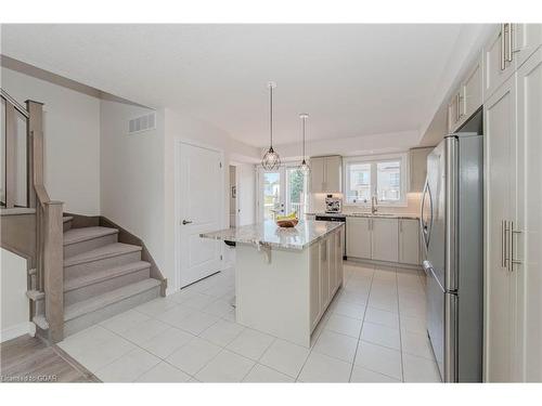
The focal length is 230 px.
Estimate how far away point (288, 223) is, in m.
2.654
